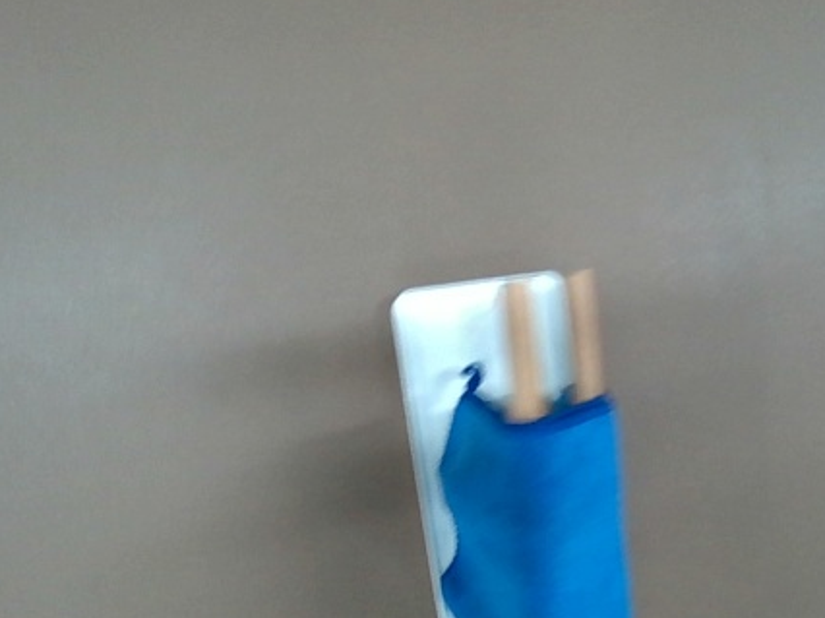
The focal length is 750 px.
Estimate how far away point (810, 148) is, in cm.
51.9
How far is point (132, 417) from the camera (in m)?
0.417
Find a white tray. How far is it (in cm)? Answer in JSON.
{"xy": [446, 326], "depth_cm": 45.7}
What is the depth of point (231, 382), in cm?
43.0
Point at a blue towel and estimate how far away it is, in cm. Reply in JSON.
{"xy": [537, 582], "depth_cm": 35.6}
